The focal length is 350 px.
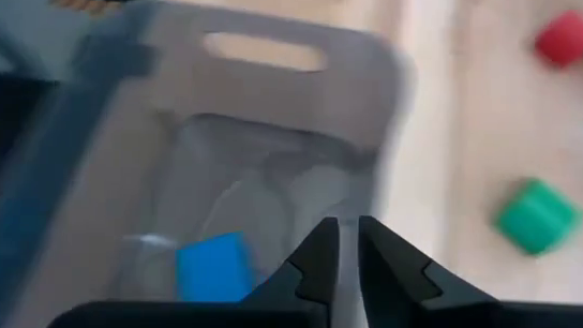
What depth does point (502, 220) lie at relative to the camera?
188mm

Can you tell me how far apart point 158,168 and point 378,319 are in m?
0.172

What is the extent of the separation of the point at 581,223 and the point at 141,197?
256 millimetres

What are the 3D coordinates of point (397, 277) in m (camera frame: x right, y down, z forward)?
(0.020, 0.022, 0.065)

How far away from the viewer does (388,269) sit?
7.0 cm

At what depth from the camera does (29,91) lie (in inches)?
19.67

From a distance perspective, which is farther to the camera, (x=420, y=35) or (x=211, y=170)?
(x=420, y=35)

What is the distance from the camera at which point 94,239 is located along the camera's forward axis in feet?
0.655

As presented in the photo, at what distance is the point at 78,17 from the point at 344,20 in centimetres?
135.9

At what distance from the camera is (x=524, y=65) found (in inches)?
9.08

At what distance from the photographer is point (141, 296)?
18.7 cm

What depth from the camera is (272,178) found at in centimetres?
20.9

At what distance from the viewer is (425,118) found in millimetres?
219

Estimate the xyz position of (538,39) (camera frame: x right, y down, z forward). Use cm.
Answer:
(17.2, -8.7, 23.1)

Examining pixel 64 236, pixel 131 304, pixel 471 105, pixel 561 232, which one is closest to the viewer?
pixel 131 304

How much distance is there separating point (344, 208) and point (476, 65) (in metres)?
0.139

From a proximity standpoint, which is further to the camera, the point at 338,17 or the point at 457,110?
the point at 338,17
